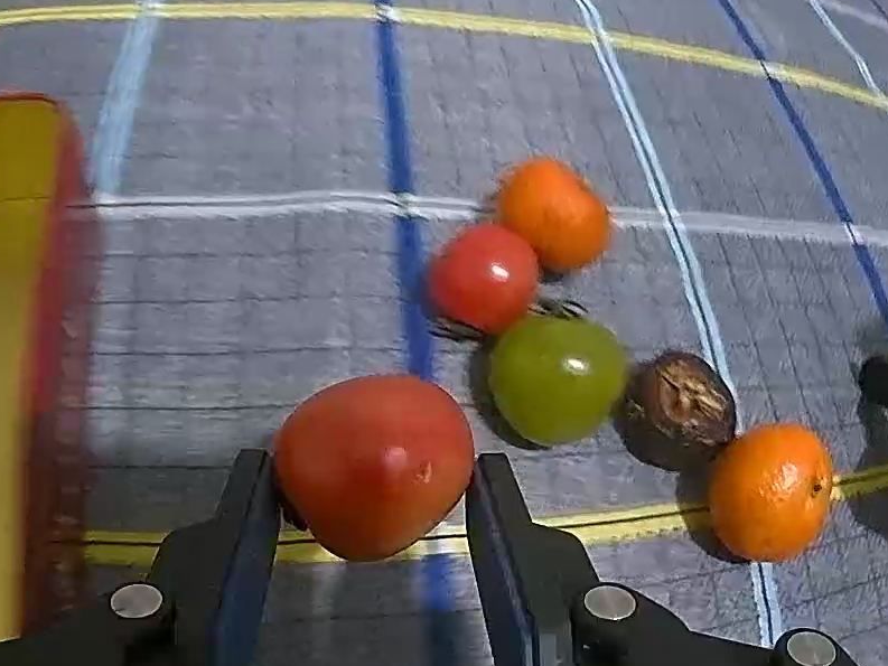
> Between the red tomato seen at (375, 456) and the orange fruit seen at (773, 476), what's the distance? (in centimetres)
roughly 12.2 cm
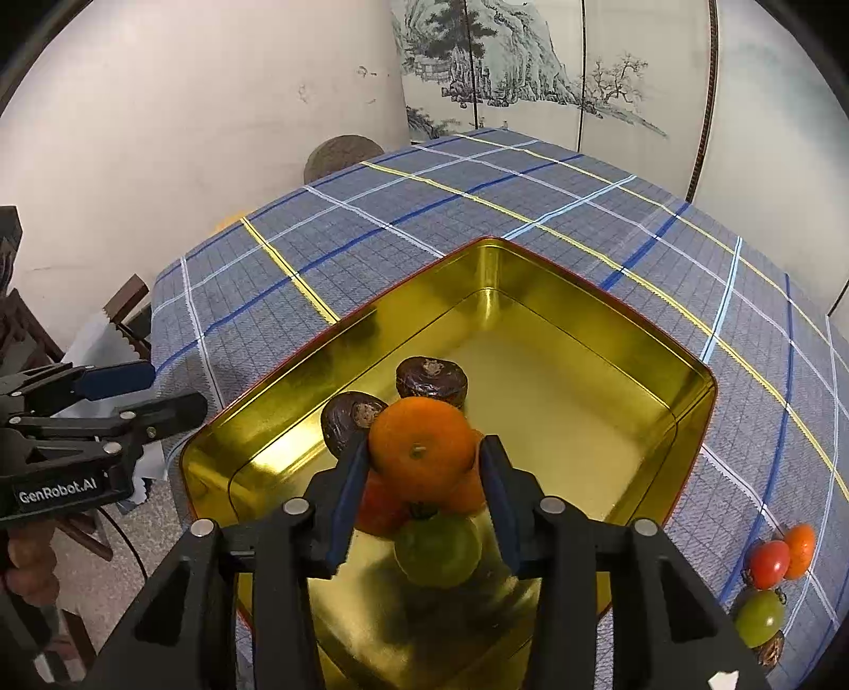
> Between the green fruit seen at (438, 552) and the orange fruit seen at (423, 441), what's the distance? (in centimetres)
roughly 5.0 cm
